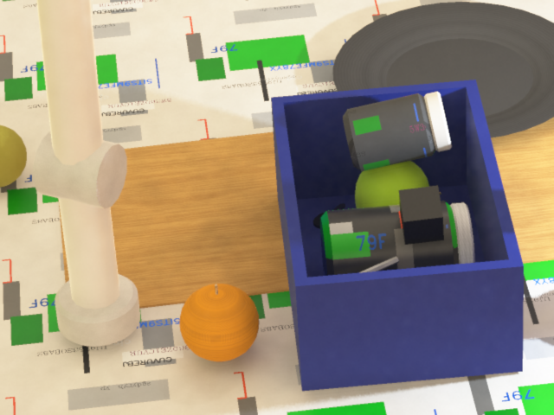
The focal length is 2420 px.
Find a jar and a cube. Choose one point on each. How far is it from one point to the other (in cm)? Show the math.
Jar: pixel (396, 130), depth ≈ 227.0 cm
Cube: pixel (421, 214), depth ≈ 218.2 cm
Gap in the image plane ≈ 8.1 cm
Depth gap = 227.0 − 218.2 = 8.8 cm
Straight-line distance = √(gap in the image plane² + depth gap²) = √(8.1² + 8.8²) = 12.0 cm
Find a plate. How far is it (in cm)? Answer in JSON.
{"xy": [460, 53], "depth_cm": 260.5}
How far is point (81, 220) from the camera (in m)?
2.17
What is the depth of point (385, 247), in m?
2.21
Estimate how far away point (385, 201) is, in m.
2.30
